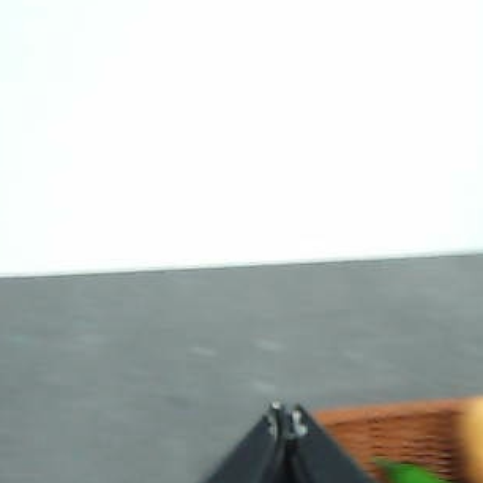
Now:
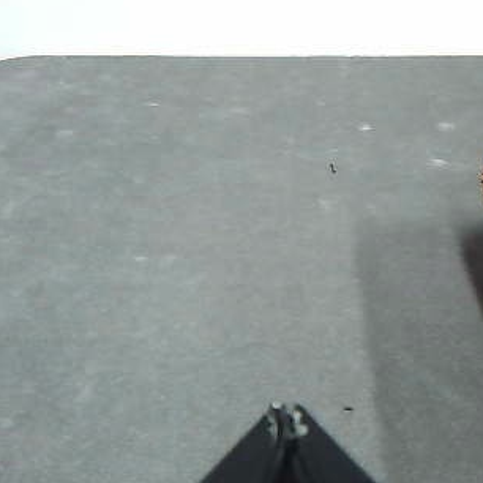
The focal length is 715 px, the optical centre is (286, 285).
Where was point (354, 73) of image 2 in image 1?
[194, 288]
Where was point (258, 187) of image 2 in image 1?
[114, 432]
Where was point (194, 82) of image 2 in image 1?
[52, 308]
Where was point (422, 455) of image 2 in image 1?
out of view
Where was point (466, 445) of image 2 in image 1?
out of view
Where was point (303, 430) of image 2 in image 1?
on the gripper
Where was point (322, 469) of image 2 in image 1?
on the gripper
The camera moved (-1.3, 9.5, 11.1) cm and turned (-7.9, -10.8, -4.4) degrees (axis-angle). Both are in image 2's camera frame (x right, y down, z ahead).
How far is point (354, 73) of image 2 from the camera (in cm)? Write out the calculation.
In image 1: (194, 288)
Lens distortion: small
Without the rotation = (194, 288) rotated by (7.9, 10.8, 4.4) degrees = (333, 187)
Shift in y = 187 - 73 = 114 px
Pixels from centre = 187 - 285 = -98 px
Depth = (focal length × move down - pixels from centre × move ahead) / shift = (715 × 9.5 - (-98) × 11.1) / 114 = (6792.5 - (-1087.8)) / 114 = 7880.3 / 114 = 69.1 cm
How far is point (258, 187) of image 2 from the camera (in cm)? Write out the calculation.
In image 1: (114, 432)
Lens distortion: small
Without the rotation = (114, 432) rotated by (7.9, 10.8, 4.4) degrees = (247, 321)
Shift in y = 321 - 187 = 134 px
Pixels from centre = 321 - 285 = 36 px
Depth = (focal length × move down - pixels from centre × move ahead) / shift = (715 × 9.5 - 36 × 11.1) / 134 = (6792.5 - 399.6) / 134 = 6392.9 / 134 = 47.7 cm
